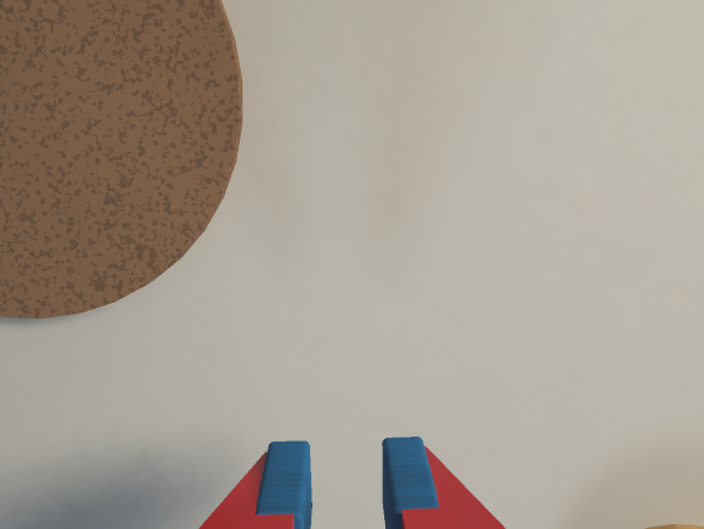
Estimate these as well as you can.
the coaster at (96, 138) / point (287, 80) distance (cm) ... 4
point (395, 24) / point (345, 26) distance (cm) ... 1
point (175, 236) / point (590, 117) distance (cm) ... 9
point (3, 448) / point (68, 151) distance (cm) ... 7
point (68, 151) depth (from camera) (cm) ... 12
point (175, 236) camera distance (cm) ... 13
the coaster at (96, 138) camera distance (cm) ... 12
